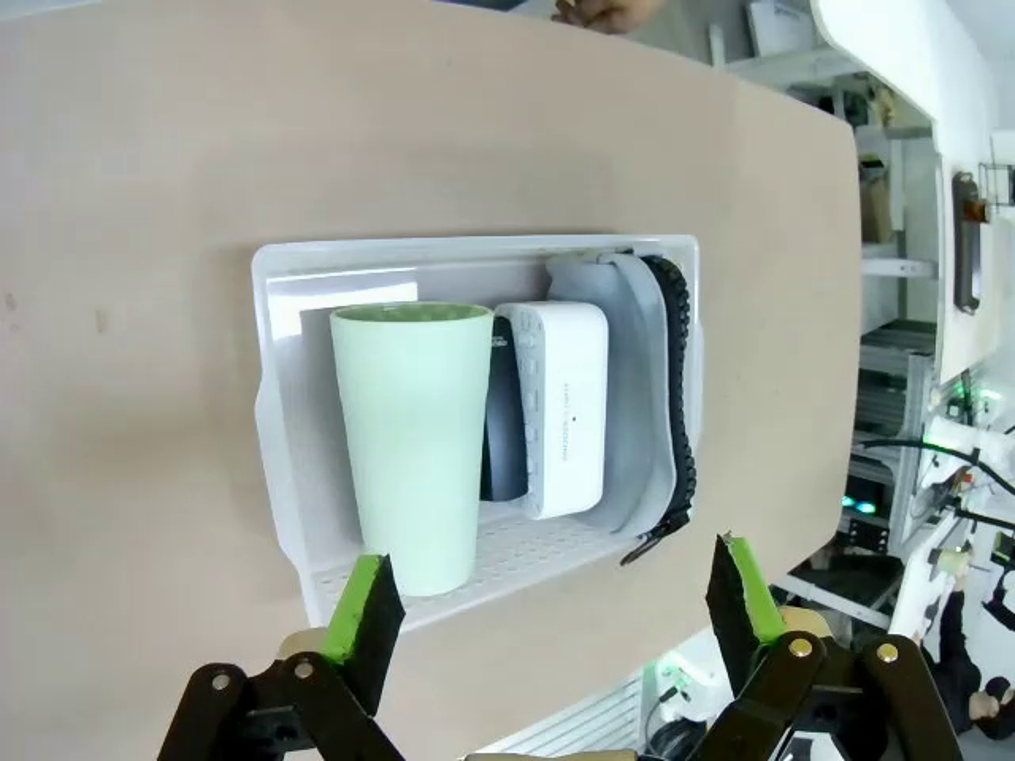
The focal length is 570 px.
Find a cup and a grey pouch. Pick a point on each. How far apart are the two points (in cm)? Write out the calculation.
Cup: at (409, 360), depth ≈ 25.8 cm
Grey pouch: at (619, 284), depth ≈ 32.5 cm
Difference across the image ≈ 12.0 cm
Depth difference = 32.5 − 25.8 = 6.7 cm
Total distance = √(difference across the image² + depth difference²) = √(12.0² + 6.7²) = 13.7 cm
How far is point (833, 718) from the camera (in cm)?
8.8
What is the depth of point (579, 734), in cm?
68.4
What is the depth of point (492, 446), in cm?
33.8
